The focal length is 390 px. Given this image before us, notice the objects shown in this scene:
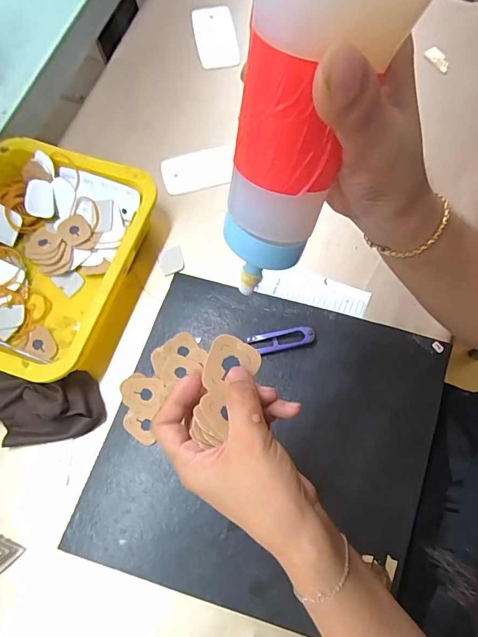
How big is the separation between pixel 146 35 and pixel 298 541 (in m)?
0.65

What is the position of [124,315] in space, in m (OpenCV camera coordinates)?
(-0.125, 0.011, 0.475)

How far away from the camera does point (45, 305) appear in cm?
47.5

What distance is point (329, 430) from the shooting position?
1.193ft

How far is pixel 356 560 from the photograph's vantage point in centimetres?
21.9

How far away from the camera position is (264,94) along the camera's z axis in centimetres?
17.2

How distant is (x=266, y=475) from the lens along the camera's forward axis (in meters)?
0.20

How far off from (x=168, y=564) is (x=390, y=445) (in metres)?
0.24

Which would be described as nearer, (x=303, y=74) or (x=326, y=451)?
(x=303, y=74)

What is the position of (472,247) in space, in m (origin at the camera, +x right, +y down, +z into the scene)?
(0.167, -0.043, 0.279)

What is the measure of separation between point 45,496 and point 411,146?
0.42 metres

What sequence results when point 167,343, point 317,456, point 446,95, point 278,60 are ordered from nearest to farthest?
point 278,60, point 317,456, point 167,343, point 446,95

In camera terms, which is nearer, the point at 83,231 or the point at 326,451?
the point at 326,451

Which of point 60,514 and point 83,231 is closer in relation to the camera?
point 60,514

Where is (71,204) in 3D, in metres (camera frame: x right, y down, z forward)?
(-0.185, -0.111, 0.519)

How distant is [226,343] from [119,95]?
1.501 feet

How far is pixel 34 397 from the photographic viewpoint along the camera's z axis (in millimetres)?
406

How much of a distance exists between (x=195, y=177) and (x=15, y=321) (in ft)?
0.87

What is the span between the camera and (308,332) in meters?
0.40

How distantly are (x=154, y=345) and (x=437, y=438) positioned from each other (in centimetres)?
30.4

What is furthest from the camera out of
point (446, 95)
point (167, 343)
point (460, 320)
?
point (446, 95)

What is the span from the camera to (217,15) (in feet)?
2.18

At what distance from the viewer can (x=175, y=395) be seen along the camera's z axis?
0.25 meters
